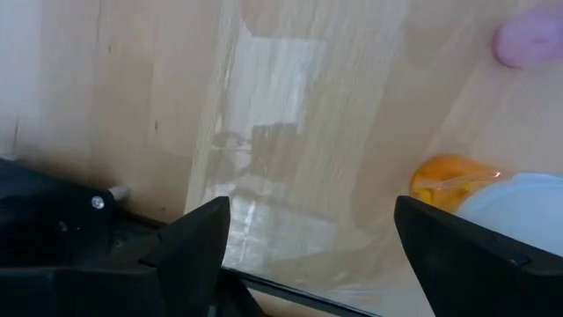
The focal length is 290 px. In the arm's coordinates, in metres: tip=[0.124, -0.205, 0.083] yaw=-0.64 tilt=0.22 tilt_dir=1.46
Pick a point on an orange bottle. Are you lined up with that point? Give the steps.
Orange bottle: at (449, 180)
Spot straight below the gripper: (312, 180)
Error right in the picture ≈ 0.063 m
Error up in the picture ≈ 0.007 m
Picture right, in the arm's axes = (cos(yaw), sin(yaw)) = (cos(-0.64), sin(-0.64)) = (0.802, -0.597)
Picture up, in the arm's axes = (-sin(yaw), cos(yaw)) = (0.597, 0.802)
Move = error right × picture right + error up × picture up = 0.063 × (0.802, -0.597) + 0.007 × (0.597, 0.802) = (0.055, -0.032) m
Goal = tip + move = (0.124, -0.205) + (0.055, -0.032) = (0.179, -0.237) m
Length of the move = √(0.055² + (-0.032)²) = 0.064 m
Lined up (within 0.02 m)? 0.064 ≥ 0.02, so no
